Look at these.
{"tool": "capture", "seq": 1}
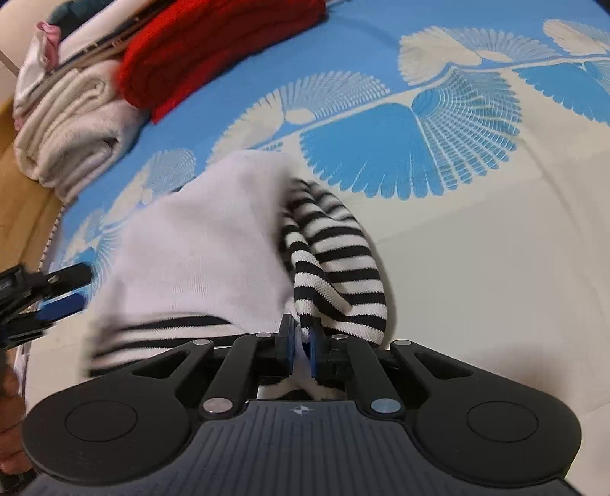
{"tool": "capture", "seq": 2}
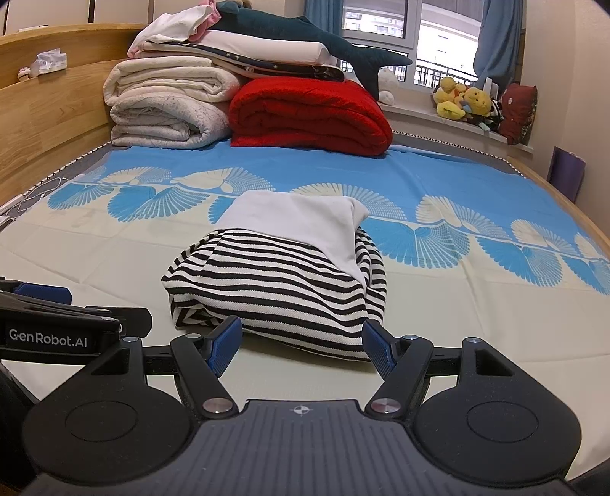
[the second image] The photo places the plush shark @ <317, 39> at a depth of 34.4 inches.
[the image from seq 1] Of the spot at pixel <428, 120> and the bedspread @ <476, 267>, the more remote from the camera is the spot at pixel <428, 120>.
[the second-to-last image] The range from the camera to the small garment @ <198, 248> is 7.1 inches.
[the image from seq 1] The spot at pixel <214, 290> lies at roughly 6.6 inches from the camera.
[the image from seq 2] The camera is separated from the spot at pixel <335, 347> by 11.3 inches.
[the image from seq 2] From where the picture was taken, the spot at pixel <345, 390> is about 10.8 inches away.
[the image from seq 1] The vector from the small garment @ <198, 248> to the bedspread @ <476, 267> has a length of 7.3 inches.
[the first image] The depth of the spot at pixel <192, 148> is 17.8 inches.
